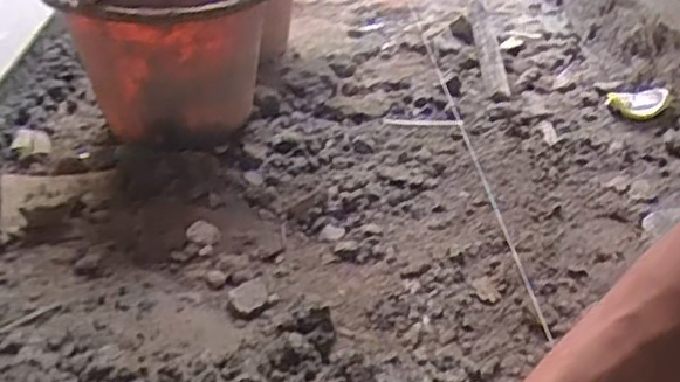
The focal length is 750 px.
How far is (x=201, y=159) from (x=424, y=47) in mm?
557

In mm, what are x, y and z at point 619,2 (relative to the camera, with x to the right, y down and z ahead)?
(482, -325, 1292)

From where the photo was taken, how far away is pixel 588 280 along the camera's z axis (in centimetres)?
77.1

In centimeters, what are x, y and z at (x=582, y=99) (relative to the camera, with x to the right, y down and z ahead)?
(38.5, -14.5, 119.1)

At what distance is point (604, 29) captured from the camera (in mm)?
1378

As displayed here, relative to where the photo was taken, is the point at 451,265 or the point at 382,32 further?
the point at 382,32

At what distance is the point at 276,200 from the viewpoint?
0.891 metres

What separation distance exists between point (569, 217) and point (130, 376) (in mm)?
527

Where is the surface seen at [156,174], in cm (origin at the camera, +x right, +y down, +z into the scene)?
(-25.0, -2.2, 101.3)

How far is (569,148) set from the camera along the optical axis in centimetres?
103.2

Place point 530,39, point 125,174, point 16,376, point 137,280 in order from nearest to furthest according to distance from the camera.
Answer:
point 16,376 < point 137,280 < point 125,174 < point 530,39

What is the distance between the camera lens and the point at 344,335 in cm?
67.1

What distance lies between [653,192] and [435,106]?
0.354m

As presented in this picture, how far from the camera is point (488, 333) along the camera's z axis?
2.273 ft

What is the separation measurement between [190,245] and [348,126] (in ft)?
1.194

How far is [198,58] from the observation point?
0.922 m

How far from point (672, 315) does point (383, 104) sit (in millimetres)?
822

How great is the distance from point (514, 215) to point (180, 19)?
0.443 meters

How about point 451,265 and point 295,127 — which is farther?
point 295,127

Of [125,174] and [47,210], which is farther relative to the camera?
[125,174]

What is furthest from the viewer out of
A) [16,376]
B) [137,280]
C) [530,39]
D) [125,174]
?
[530,39]

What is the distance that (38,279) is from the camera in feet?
2.445

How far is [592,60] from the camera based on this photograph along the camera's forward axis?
134.8 cm
